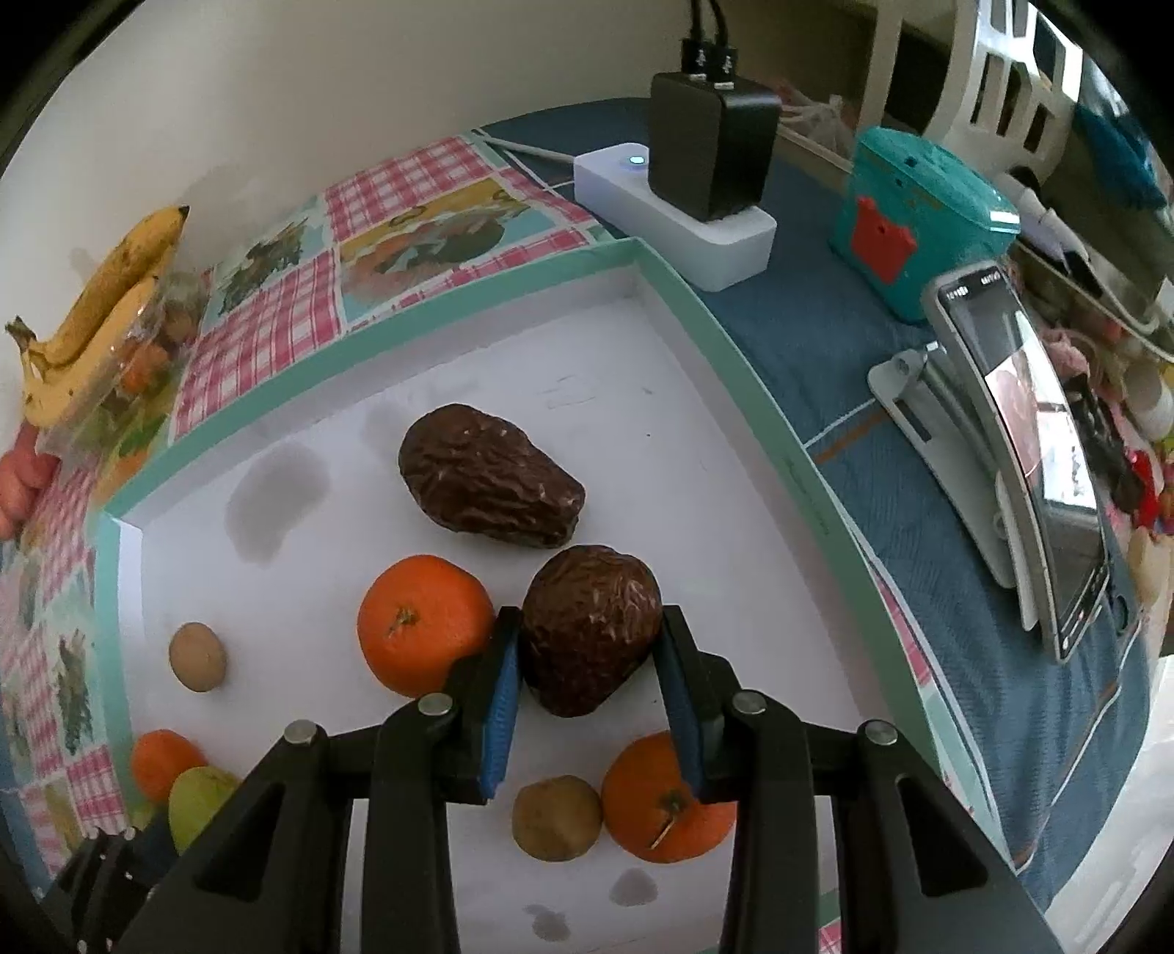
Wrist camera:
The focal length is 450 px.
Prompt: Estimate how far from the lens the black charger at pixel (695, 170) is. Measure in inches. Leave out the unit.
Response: 5.6

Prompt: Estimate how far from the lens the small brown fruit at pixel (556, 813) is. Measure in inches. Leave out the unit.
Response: 3.5

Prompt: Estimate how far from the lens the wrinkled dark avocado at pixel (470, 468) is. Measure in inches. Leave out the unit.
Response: 4.6

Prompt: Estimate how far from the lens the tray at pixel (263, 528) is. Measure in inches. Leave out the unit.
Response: 5.7

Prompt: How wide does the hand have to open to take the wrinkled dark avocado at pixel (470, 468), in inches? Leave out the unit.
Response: 1.3

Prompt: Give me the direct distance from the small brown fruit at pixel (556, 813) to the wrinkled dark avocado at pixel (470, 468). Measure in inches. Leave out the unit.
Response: 3.5

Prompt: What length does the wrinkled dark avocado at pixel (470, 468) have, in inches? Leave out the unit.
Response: 2.1

